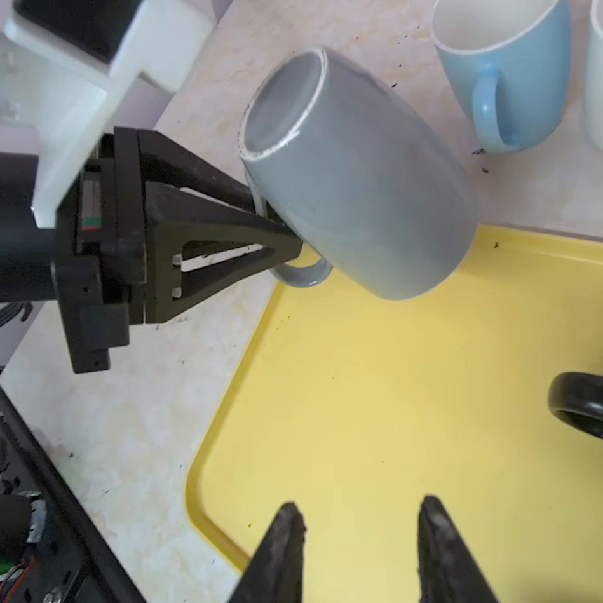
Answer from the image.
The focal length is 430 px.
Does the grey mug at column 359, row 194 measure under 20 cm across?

yes

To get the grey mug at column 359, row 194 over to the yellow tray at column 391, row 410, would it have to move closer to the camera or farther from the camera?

farther

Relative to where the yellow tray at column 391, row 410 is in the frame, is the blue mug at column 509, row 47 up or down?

up

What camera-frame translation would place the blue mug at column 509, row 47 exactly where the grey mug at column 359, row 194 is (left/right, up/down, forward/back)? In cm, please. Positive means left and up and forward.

8.6, -9.0, -6.4

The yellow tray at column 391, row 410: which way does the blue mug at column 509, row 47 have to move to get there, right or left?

left

